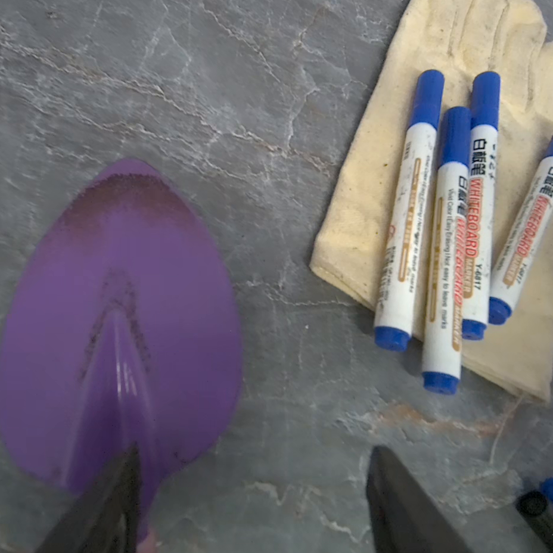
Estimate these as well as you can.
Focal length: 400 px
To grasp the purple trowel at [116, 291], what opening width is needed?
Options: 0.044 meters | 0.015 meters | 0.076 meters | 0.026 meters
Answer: 0.076 meters
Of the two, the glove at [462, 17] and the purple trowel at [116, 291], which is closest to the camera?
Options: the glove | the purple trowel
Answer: the purple trowel
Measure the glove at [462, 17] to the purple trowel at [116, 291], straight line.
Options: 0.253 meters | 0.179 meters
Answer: 0.253 meters
